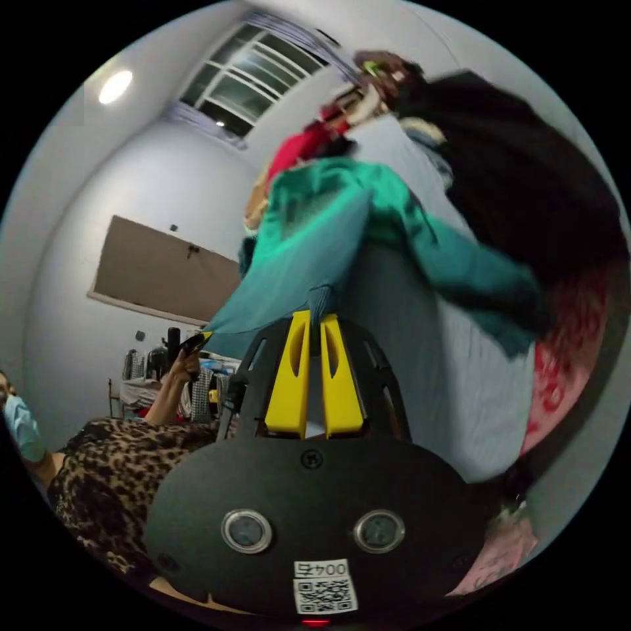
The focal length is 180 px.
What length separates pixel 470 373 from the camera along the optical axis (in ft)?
0.755

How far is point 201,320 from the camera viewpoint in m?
2.189

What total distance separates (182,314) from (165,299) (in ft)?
0.977

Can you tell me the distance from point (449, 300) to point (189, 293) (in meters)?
2.497

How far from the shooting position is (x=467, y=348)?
0.243 metres

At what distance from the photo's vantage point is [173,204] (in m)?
1.872

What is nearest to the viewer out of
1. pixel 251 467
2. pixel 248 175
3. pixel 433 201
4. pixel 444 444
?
pixel 251 467

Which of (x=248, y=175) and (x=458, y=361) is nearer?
(x=458, y=361)

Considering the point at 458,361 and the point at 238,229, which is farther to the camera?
the point at 238,229

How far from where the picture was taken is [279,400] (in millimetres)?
67

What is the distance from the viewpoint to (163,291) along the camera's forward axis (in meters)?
1.712

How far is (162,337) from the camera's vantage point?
177.4 centimetres

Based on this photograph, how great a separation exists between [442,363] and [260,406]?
0.319 metres

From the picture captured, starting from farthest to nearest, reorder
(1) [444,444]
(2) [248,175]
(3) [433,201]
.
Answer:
(2) [248,175]
(3) [433,201]
(1) [444,444]

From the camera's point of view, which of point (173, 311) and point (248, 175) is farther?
point (248, 175)

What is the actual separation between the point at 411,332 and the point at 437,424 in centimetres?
17.3

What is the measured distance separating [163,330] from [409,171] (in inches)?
103.78

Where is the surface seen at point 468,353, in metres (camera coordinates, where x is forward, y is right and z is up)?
(0.239, 0.259, -0.055)

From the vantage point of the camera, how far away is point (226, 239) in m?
2.378

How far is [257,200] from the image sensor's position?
191.0cm

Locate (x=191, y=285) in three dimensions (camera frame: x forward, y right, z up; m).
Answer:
(1.940, -1.539, 0.433)

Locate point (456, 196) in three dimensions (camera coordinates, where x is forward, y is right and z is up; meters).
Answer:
(0.258, 0.295, 0.257)

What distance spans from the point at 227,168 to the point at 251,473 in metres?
4.126
